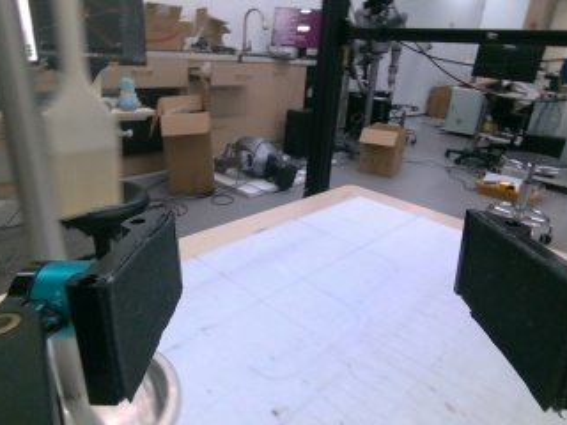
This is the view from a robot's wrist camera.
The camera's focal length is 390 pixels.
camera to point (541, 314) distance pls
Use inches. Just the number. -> 2.9
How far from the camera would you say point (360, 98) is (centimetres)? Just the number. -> 401.6
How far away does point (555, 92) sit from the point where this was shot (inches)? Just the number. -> 132.9
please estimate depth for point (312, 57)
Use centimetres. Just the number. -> 381.2
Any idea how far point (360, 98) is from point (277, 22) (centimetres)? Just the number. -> 112.7
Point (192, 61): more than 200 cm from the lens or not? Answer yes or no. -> yes
